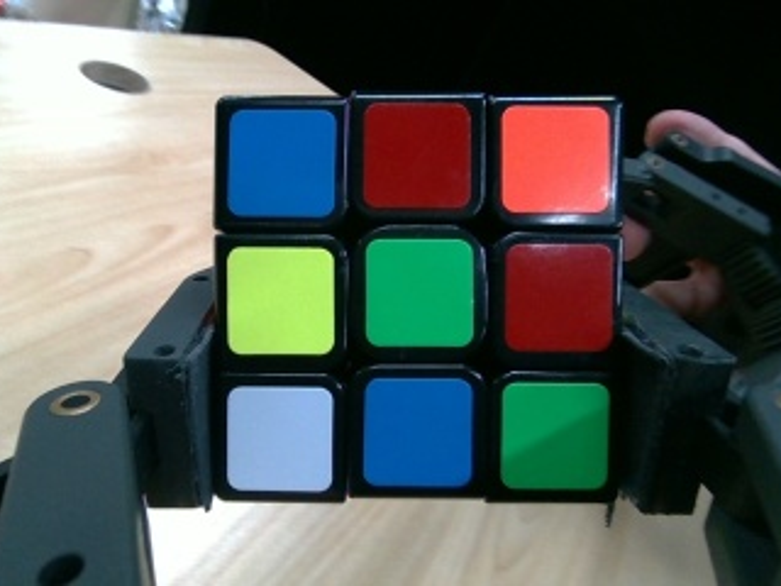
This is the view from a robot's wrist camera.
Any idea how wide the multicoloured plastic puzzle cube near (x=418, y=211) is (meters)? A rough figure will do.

roughly 0.06 meters

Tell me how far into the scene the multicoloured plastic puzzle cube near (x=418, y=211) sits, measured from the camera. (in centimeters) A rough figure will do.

roughly 8 centimeters

